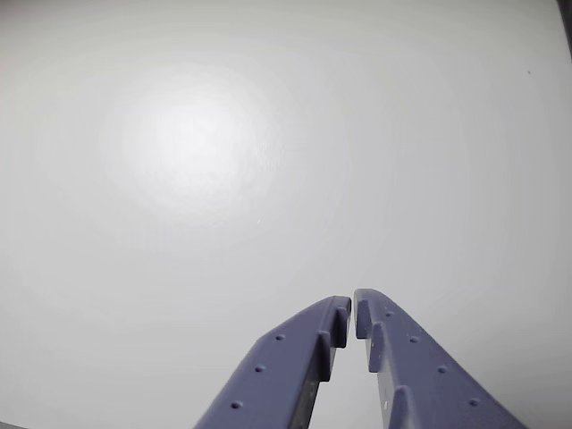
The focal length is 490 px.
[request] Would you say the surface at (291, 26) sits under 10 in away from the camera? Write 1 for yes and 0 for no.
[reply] 0
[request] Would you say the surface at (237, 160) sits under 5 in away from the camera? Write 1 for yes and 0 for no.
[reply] 0
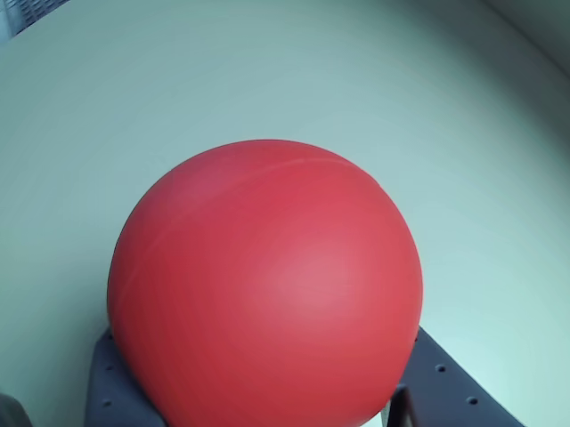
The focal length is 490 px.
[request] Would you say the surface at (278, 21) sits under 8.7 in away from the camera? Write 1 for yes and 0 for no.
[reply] 0
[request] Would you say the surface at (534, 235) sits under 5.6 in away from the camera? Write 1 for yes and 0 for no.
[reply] 0
